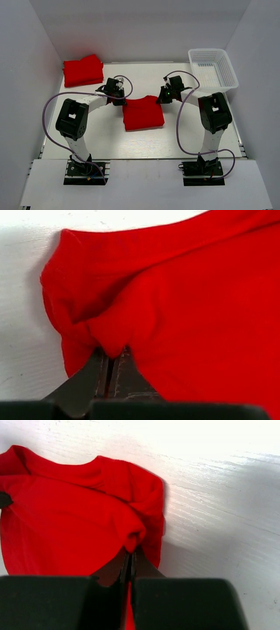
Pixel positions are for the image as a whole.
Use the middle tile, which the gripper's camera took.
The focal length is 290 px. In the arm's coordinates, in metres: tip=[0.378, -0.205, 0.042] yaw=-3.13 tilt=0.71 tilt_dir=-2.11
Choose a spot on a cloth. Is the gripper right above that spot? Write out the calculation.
Cloth: pixel (227, 302)
Going straight down, the gripper lands at: (96, 334)
Gap right in the image ~ 0.077 m
Gap up in the image ~ 0.016 m
Image right, in the arm's axes = (cos(yaw), sin(yaw)) = (cos(-3.13), sin(-3.13)) = (-1.000, -0.012)
Image up, in the arm's axes = (-sin(yaw), cos(yaw)) = (0.012, -1.000)
Move = gap right * image right + gap up * image up = 0.077 * (-1.000, -0.012) + 0.016 * (0.012, -1.000) = (-0.077, -0.017) m
Goal = tip + move = (0.378, -0.205) + (-0.077, -0.017) = (0.301, -0.222) m
Distance to move = sqrt((-0.077)**2 + (-0.017)**2) = 0.079 m
Lined up (within 0.02 m)? 0.079 >= 0.02, so no
